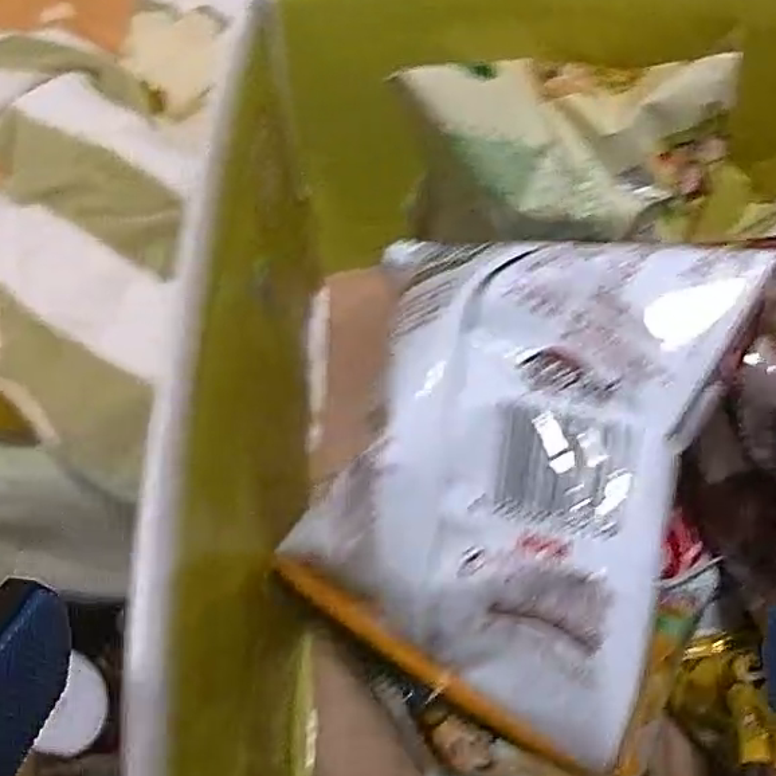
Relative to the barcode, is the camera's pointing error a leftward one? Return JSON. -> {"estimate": "yes"}
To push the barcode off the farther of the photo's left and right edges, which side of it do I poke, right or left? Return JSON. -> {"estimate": "right"}
